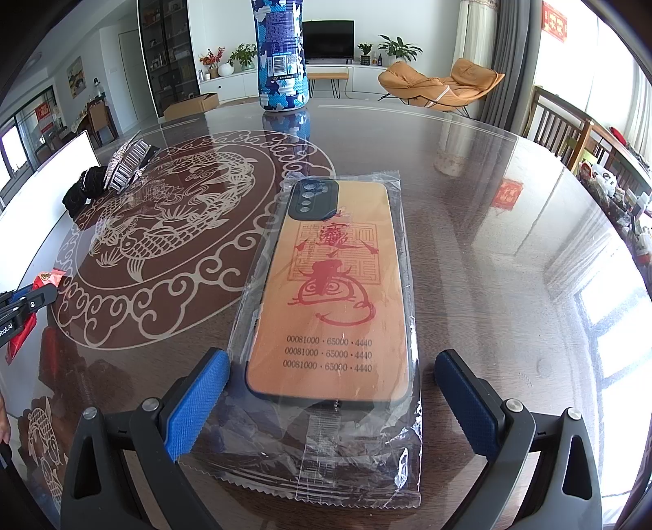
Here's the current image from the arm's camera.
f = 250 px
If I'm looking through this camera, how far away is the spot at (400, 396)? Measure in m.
The estimated depth of the spot at (400, 396) from the camera is 0.088 m.
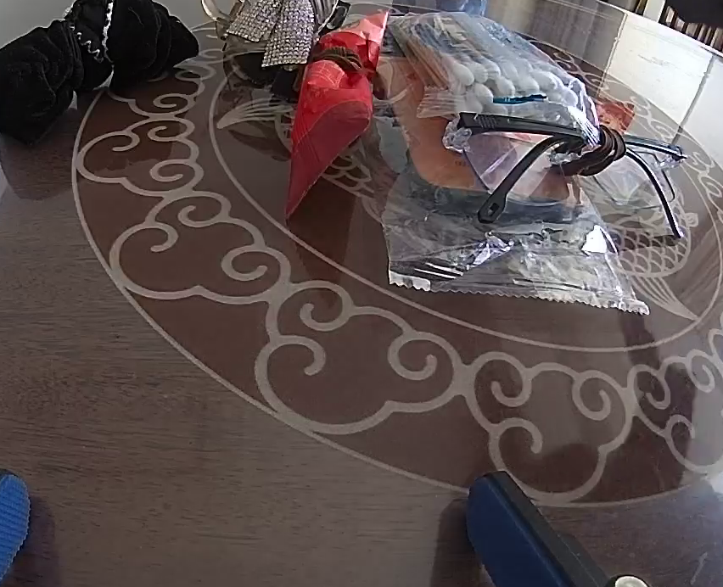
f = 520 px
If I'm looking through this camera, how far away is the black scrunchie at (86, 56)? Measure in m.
The estimated depth of the black scrunchie at (86, 56) from the camera is 0.180 m.
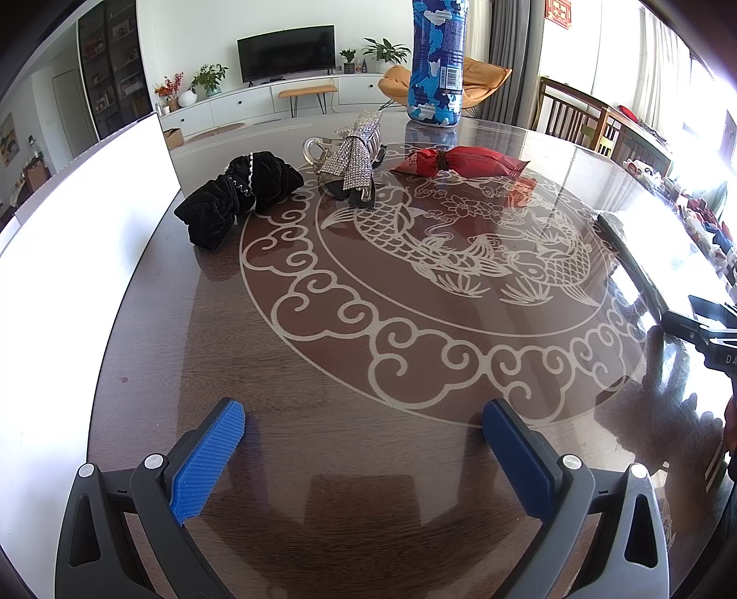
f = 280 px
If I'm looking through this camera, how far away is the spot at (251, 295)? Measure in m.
The estimated depth of the spot at (251, 295) from the camera is 0.154 m.
